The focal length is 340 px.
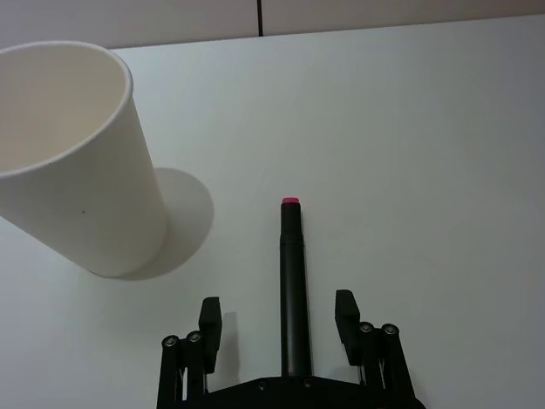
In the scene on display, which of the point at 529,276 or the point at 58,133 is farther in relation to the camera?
the point at 529,276

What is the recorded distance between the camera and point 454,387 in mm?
187

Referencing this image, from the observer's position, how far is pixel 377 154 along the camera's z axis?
28.9 cm

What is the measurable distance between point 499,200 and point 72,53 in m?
0.298

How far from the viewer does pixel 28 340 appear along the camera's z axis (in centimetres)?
21.4

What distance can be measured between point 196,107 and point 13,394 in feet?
0.828

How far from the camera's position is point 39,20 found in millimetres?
345

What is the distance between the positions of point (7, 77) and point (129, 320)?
152mm

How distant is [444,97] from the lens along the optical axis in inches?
12.87

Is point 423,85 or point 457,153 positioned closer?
point 457,153

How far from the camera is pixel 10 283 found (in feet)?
0.765

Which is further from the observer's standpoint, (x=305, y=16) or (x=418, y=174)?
(x=305, y=16)

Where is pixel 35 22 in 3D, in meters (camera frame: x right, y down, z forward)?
(-0.242, -0.186, 0.347)

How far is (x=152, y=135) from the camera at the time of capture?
12.13 inches

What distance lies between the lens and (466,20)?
39.4 cm

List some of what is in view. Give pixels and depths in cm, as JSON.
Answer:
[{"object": "red-tipped pen", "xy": [294, 267], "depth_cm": 21.3}]

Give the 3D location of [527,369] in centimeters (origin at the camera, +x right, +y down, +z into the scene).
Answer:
(14.3, 9.3, 19.2)

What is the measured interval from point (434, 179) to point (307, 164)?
0.102 metres
